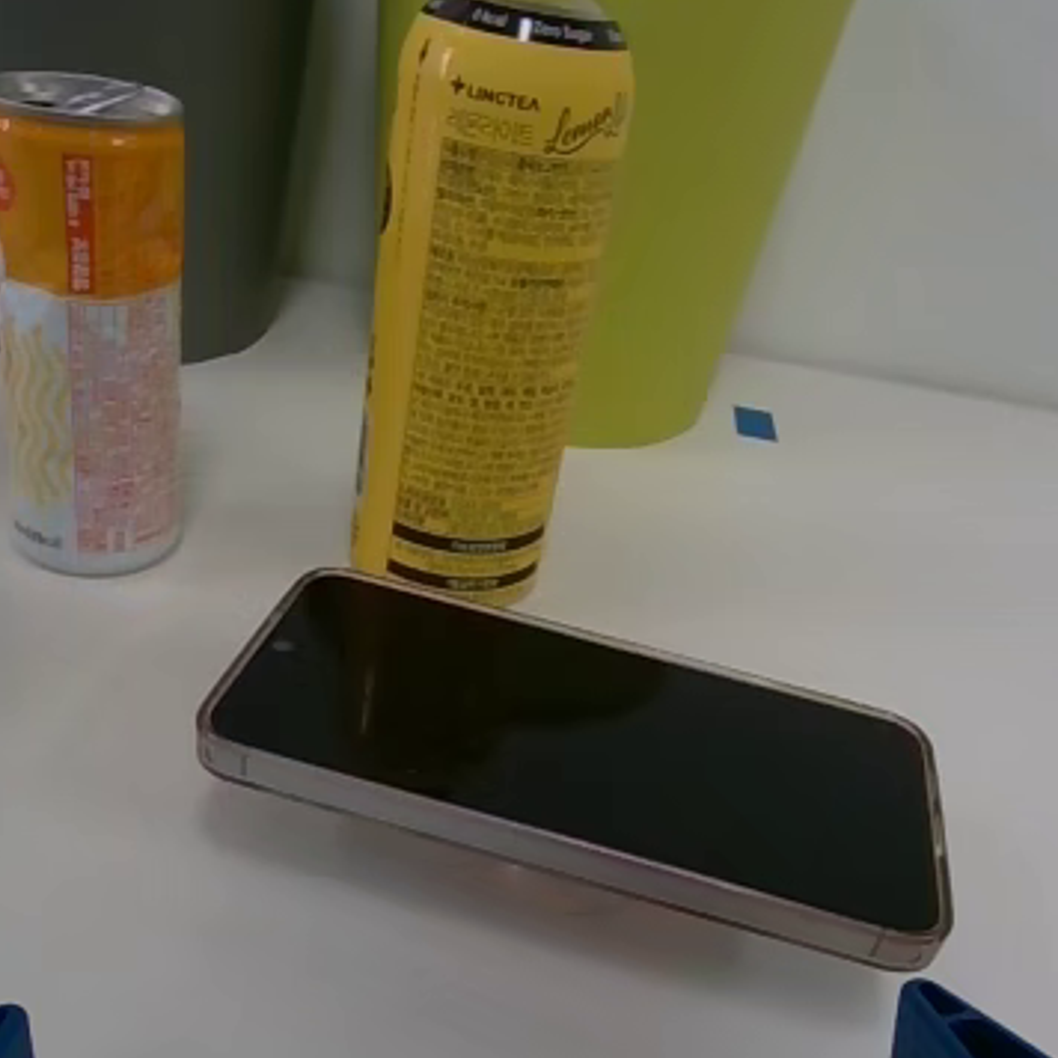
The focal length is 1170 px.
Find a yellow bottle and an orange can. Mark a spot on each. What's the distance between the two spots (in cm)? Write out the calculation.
Yellow bottle: at (494, 242), depth ≈ 30.2 cm
Orange can: at (87, 316), depth ≈ 31.1 cm
Gap across the image ≈ 11.0 cm
Depth gap = 31.1 - 30.2 = 0.9 cm
Total distance = sqrt(gap across the image^2 + depth gap^2) = sqrt(11.0^2 + 0.9^2) = 11.0 cm
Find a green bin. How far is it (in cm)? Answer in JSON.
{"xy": [705, 66], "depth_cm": 41.5}
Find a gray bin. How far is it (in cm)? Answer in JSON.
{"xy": [87, 4], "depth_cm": 40.9}
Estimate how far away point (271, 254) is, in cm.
53.5
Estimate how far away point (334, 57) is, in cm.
55.4
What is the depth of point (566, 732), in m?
0.266
